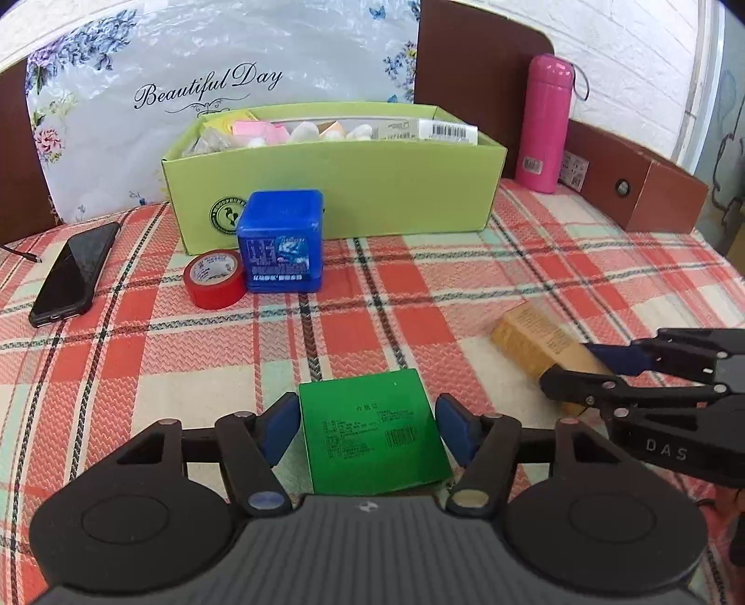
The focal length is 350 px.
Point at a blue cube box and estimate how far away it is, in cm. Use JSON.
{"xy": [282, 242], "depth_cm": 20.9}
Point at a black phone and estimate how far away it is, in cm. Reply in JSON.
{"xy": [75, 275], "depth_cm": 23.1}
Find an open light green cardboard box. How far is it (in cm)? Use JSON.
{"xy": [335, 196], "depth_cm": 25.8}
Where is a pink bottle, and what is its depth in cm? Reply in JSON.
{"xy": [547, 124], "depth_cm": 35.9}
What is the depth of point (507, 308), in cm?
25.0
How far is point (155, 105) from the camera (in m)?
0.282
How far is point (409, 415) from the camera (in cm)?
14.5
